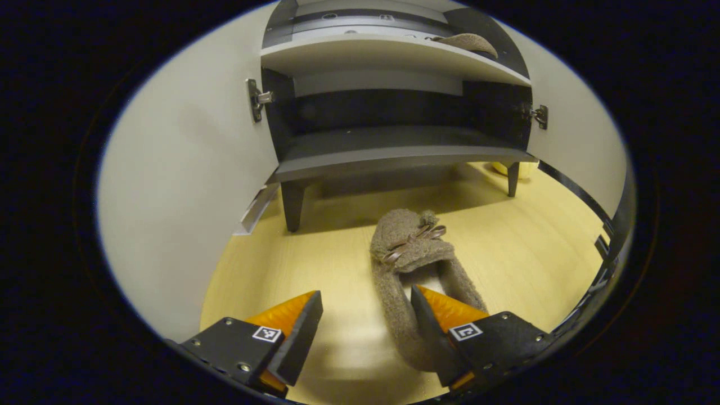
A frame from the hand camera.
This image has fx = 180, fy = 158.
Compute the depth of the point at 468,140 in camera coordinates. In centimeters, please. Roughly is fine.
~27 cm.
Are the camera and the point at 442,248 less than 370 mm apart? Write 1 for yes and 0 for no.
1
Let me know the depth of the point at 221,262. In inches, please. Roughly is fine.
~9 in.
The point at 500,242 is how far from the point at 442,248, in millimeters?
~155 mm.
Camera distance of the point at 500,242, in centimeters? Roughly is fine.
~22 cm.
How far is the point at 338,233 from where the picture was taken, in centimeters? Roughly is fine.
~28 cm.
